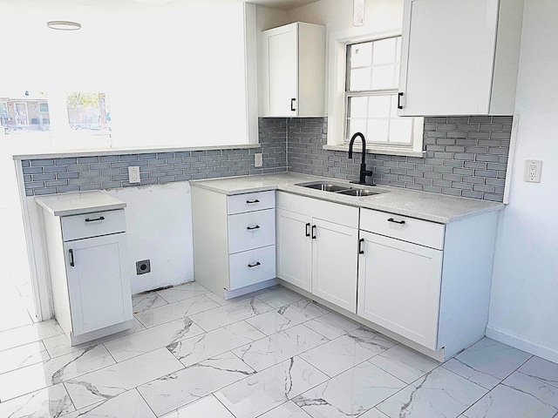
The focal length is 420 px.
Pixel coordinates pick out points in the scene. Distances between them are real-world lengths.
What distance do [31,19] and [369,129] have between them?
9.81 ft

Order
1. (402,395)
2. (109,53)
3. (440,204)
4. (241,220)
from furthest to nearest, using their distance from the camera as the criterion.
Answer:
(109,53) > (241,220) > (440,204) > (402,395)

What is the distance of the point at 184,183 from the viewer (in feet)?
11.3

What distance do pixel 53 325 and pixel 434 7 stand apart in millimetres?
3054

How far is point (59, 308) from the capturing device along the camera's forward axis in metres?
2.76

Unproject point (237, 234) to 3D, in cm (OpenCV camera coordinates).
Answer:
(-30, 19, 311)

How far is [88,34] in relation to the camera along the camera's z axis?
4094 millimetres

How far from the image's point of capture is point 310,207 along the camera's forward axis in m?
2.98

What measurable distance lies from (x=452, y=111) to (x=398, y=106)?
0.35 metres

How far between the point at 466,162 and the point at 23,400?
2749mm

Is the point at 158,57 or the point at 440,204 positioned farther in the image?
the point at 158,57

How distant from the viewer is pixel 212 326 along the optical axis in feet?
9.21

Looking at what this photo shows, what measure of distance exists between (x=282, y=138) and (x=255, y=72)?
0.64 m

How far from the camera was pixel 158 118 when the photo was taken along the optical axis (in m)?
4.88

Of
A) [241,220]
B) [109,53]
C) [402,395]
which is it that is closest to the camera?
[402,395]

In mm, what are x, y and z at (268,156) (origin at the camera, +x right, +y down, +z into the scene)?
(-100, -482, 3873)

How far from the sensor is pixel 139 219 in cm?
326

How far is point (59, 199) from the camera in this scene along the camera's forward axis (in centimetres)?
271

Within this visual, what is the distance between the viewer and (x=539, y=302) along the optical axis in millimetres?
2418

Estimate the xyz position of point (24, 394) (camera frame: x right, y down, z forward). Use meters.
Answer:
(-1.26, 0.92, 2.10)

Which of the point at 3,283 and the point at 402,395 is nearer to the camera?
the point at 402,395

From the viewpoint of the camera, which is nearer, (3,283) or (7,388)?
(7,388)

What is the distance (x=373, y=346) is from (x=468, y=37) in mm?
1794
